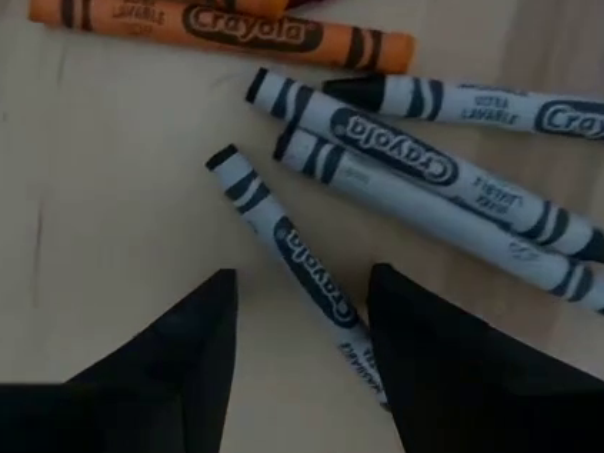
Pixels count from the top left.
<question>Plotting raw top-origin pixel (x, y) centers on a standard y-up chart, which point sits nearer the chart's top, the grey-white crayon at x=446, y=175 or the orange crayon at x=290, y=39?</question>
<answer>the grey-white crayon</answer>
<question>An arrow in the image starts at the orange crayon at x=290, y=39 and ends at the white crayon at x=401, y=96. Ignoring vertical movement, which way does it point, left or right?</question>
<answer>right</answer>
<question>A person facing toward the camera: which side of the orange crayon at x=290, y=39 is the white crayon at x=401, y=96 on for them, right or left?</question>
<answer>left</answer>
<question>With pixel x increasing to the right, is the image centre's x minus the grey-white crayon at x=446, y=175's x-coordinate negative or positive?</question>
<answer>negative</answer>
